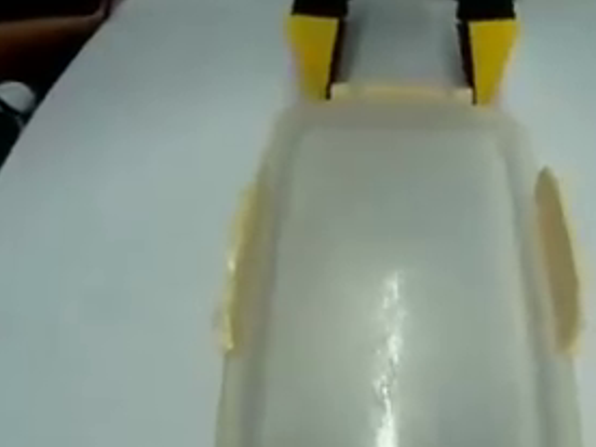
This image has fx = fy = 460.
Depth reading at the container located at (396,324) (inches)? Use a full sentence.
Seen from the camera, the container located at (396,324) lies at a depth of 5.5 inches.
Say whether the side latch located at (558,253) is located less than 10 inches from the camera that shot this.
Yep
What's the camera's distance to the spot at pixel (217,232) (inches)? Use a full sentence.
The photo places the spot at pixel (217,232) at a depth of 7.0 inches.
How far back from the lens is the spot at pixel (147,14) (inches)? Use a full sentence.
The camera is separated from the spot at pixel (147,14) by 13.1 inches.
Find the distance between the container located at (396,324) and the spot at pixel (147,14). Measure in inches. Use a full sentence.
The real-world distance between the container located at (396,324) and the spot at pixel (147,14) is approximately 12.8 inches.
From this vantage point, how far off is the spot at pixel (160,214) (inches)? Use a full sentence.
In this image, the depth of the spot at pixel (160,214) is roughly 7.5 inches.
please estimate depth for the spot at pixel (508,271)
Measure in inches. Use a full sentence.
From the viewpoint of this photo, the spot at pixel (508,271) is 5.8 inches away.
